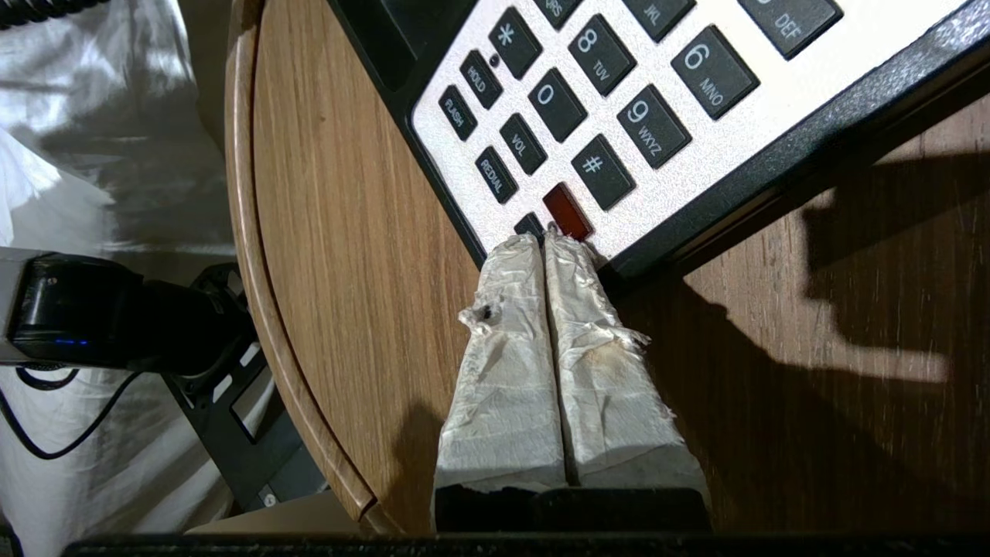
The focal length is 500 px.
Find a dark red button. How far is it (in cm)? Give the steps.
Position in the image: (568, 217)
Edges: (551, 189), (582, 239)
Apparent span = sqrt((582 - 551)**2 + (239 - 189)**2) = 59 px
Real span ~ 1.4 cm
Distance = focal length * real span / apparent span = 500 * 1.4 / 59 = 11.9 cm
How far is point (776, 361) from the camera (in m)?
0.13
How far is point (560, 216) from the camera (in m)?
0.12
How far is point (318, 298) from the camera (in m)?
0.26
